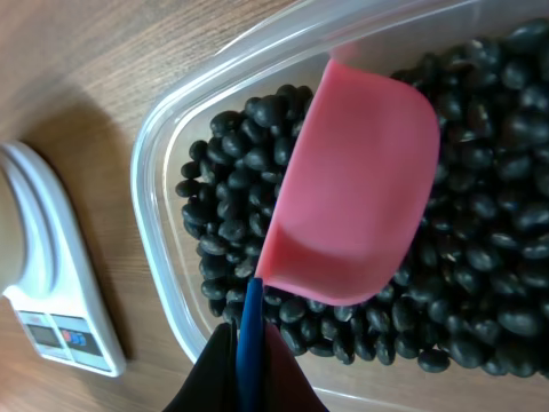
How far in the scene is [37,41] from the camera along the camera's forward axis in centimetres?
26.5

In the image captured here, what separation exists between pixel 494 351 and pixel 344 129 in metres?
0.076

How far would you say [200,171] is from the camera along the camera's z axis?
0.136 metres

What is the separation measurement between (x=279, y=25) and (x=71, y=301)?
289mm

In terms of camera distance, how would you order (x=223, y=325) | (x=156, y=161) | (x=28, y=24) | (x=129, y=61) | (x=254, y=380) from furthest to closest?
(x=28, y=24)
(x=129, y=61)
(x=156, y=161)
(x=223, y=325)
(x=254, y=380)

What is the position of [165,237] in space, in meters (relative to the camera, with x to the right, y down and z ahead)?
(-0.042, 0.012, 0.140)

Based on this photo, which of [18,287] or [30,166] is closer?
[30,166]

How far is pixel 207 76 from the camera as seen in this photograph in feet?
0.351

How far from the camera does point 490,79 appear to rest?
0.101 m

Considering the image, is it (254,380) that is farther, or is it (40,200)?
(40,200)

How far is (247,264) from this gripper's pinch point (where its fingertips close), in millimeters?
42

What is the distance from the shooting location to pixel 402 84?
0.107 meters

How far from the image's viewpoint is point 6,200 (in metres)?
0.253

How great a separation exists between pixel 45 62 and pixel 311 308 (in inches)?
10.71

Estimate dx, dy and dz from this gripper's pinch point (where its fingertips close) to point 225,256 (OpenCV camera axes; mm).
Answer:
(-11, -15, 45)

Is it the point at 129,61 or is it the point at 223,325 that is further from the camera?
the point at 129,61

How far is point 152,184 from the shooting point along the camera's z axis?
135mm

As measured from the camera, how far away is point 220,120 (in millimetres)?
125

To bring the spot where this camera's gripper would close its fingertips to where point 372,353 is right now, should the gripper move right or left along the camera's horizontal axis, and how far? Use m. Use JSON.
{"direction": "right", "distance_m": 0.040}

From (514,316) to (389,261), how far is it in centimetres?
3.4

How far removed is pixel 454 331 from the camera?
4.52 inches

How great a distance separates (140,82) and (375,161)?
6.79 inches

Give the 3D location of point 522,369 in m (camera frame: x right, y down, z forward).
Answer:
(0.066, 0.043, 0.103)

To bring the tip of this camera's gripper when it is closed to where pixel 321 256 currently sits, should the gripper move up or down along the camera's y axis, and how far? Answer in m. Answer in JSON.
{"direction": "up", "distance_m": 0.020}

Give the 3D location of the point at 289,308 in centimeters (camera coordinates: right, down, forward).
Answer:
(0.5, 3.6, 13.1)

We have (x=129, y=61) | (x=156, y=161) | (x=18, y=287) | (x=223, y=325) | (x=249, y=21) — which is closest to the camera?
(x=223, y=325)
